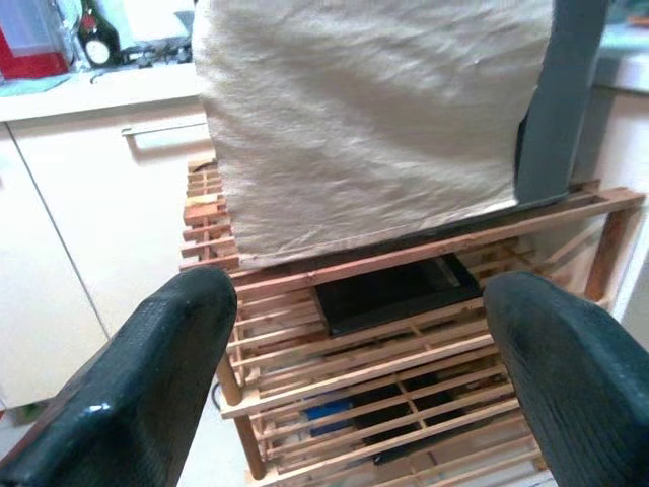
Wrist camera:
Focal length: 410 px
Distance of the spot at pixel (622,365) from the lens? 62 mm
Distance of the spot at pixel (83,219) from the lens? 851 mm
Distance of the spot at pixel (195,32) from the lens? 323 mm
Distance of the spot at pixel (153,182) from the lens? 849 mm
Distance of the spot at pixel (587,278) from the lens? 631 mm
Distance of the spot at pixel (399,395) from the lens? 754 mm
If I'm looking through this camera, how far away is the spot at pixel (64,144)? 776 mm
